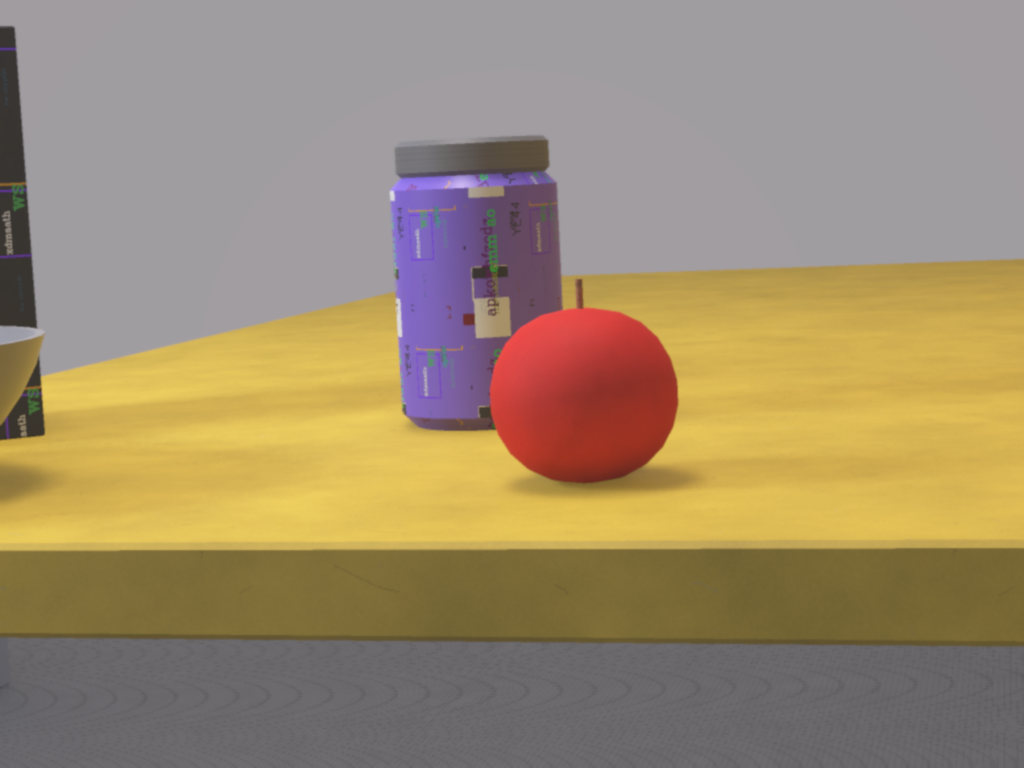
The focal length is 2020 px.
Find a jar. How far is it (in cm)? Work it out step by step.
Pixel: (469, 267)
Edge pixels: (470, 138), (486, 429)
Span in pixels = sqrt((486 - 470)^2 + (429 - 138)^2) = 291 px
True span ≈ 12.0 cm
Distance = focal length * true span / span in pixels = 2020 * 12.0 / 291 = 83.3 cm
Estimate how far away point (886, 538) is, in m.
0.562
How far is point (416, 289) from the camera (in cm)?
83.7
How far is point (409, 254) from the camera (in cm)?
83.8
